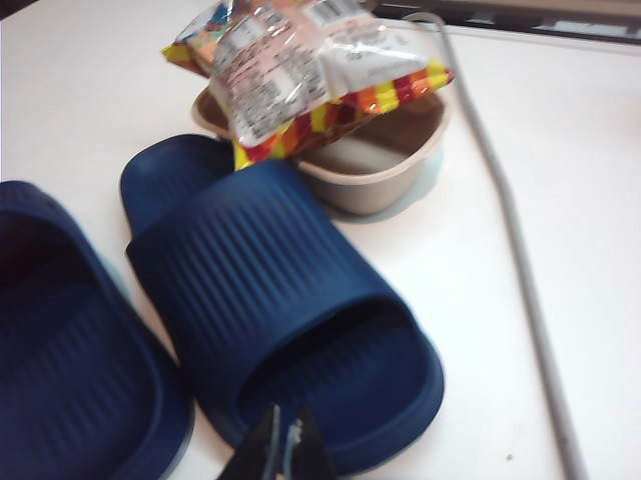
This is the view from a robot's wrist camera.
Q1. How far in front of the end effector tip, along its axis, is the bag @ [291, 60] (centimeters)?
A1. 20.5 centimetres in the pointing direction.

Q2. To get the bag @ [291, 60] straight ahead of the gripper, up or down in its camera view?
A2. The gripper should go up.

